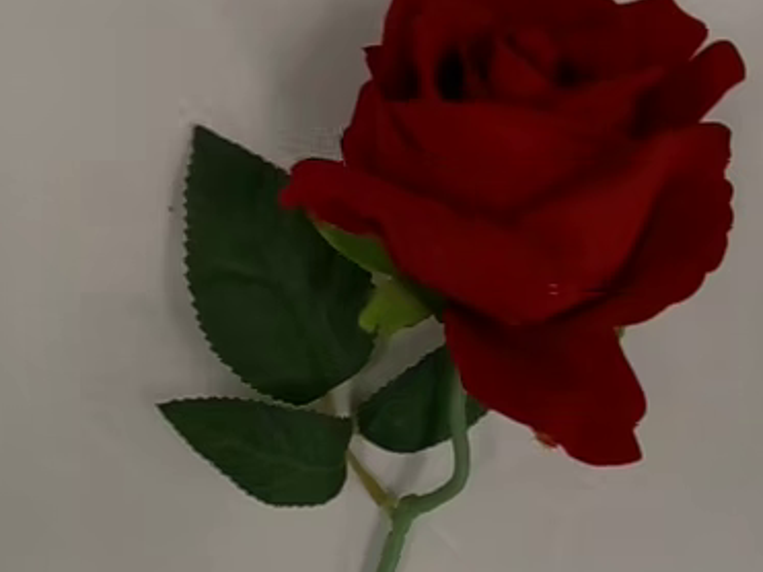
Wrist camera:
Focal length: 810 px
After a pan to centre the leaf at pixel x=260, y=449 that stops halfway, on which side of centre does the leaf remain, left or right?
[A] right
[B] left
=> [B] left
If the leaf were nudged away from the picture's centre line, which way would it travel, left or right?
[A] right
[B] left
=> [B] left
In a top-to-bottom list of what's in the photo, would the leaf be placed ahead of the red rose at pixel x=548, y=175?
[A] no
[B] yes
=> [A] no
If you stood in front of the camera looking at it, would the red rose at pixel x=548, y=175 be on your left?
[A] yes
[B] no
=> [A] yes
